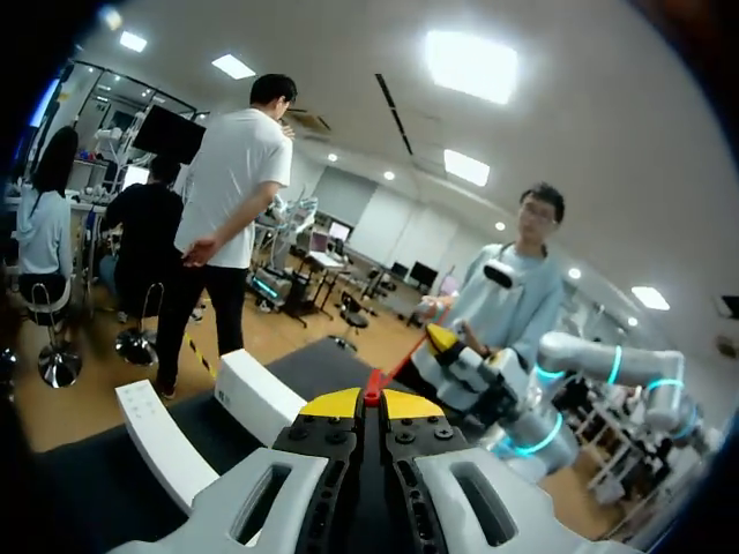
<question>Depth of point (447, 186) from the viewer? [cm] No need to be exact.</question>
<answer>355 cm.</answer>
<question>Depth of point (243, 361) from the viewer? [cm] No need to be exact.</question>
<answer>37 cm.</answer>
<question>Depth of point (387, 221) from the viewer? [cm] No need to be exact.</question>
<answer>527 cm.</answer>
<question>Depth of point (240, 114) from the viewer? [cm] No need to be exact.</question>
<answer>67 cm.</answer>
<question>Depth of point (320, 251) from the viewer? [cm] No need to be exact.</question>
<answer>261 cm.</answer>
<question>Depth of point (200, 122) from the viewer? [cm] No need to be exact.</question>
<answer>315 cm.</answer>
